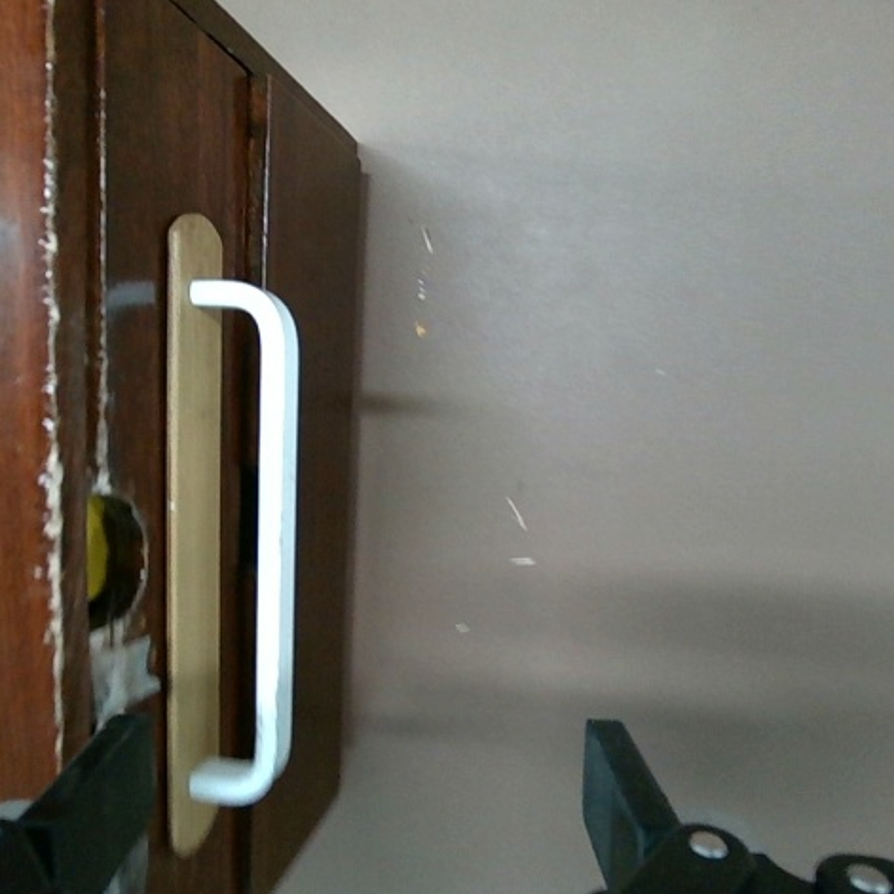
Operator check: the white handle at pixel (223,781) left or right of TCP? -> left
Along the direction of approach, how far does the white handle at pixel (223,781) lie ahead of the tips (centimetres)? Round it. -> about 6 centimetres
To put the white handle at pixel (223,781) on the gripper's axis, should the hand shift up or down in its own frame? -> down
